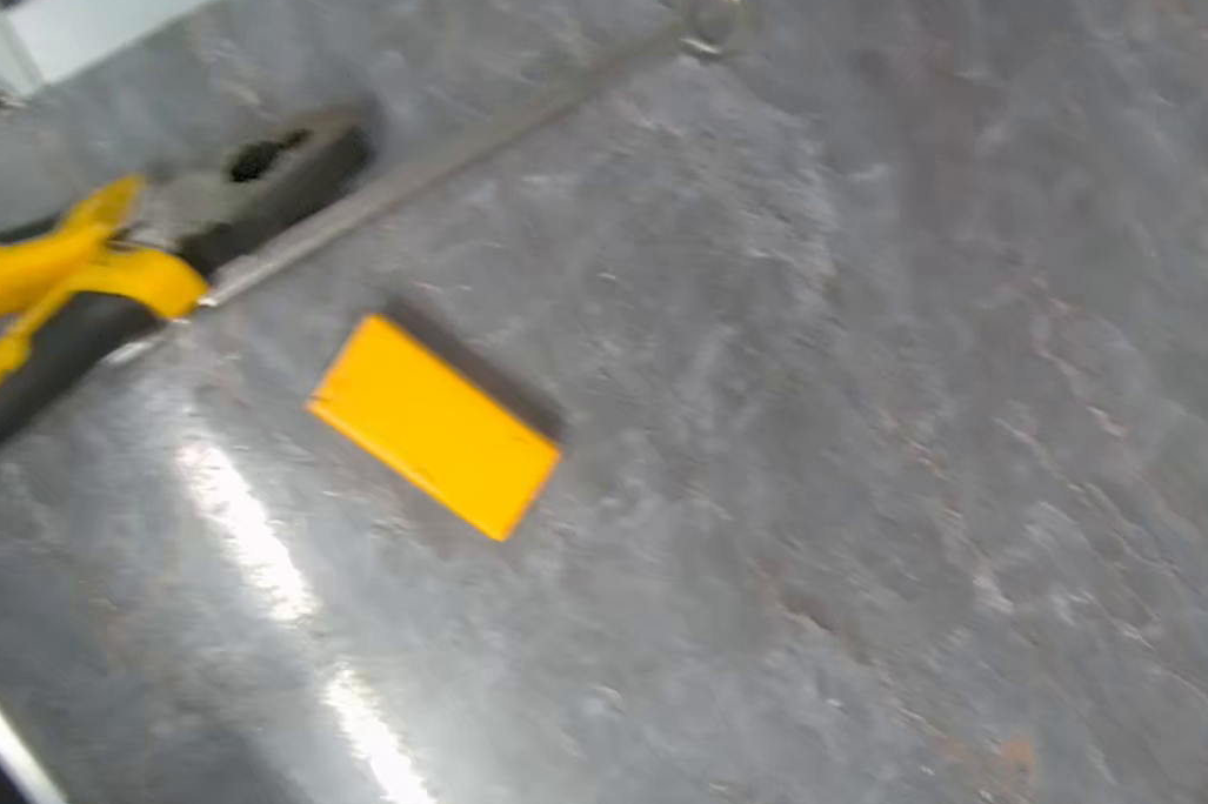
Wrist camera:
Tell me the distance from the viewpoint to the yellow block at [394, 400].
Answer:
20.7 cm.
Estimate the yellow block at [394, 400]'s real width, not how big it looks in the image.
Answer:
2.9 cm.
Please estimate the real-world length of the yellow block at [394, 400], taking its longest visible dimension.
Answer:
6.1 cm.
